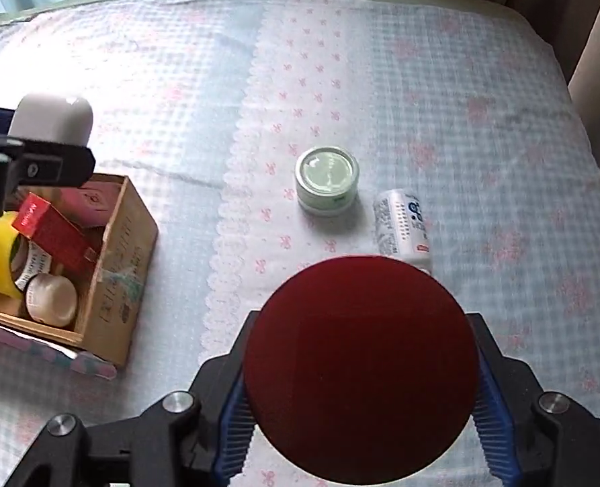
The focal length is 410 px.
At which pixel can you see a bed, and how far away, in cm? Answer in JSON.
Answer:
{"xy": [496, 176], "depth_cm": 46.0}

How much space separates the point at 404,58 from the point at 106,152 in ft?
1.475

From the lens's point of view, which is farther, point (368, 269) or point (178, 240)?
point (178, 240)

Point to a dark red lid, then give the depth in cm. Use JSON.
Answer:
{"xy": [362, 371], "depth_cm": 8.6}

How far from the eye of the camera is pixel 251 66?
562mm

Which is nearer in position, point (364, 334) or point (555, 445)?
point (555, 445)

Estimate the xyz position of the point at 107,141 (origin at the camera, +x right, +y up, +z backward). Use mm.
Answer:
(-270, 134, -512)

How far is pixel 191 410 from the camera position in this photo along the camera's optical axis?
79mm

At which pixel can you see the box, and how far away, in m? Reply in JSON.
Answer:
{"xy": [120, 256], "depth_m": 0.363}

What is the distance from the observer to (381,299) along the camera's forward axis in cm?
9.1

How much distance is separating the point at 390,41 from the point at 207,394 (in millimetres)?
620

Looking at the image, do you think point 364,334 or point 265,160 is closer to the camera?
point 364,334

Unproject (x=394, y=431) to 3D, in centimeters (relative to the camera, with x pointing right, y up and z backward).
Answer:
(1.9, -4.2, -8.3)

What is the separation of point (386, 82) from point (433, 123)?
3.77 inches

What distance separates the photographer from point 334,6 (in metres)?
0.622

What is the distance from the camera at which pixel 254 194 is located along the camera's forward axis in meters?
0.467

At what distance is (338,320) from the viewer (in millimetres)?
91

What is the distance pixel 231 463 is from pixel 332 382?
29 millimetres

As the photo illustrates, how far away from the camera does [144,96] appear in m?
0.546

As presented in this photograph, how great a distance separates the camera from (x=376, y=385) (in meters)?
0.085

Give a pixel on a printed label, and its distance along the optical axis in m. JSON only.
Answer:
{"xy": [402, 230], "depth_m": 0.390}
